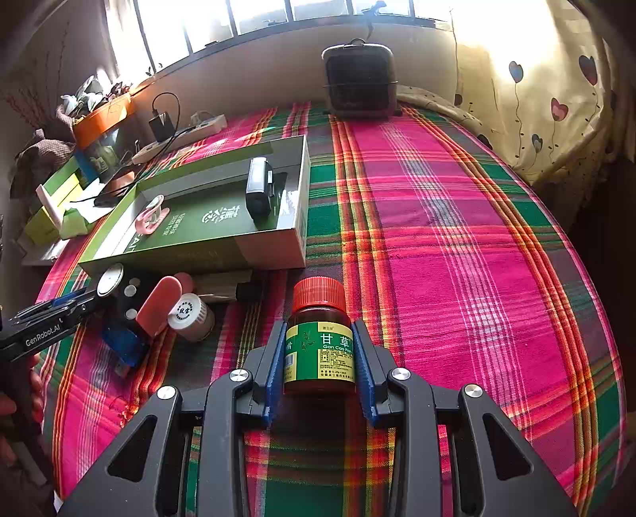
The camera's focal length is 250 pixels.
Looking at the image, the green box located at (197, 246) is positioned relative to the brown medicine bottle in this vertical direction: up.
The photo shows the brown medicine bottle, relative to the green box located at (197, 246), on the right.
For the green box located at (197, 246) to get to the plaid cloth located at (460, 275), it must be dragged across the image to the right.
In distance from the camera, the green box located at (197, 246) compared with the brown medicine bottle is farther.
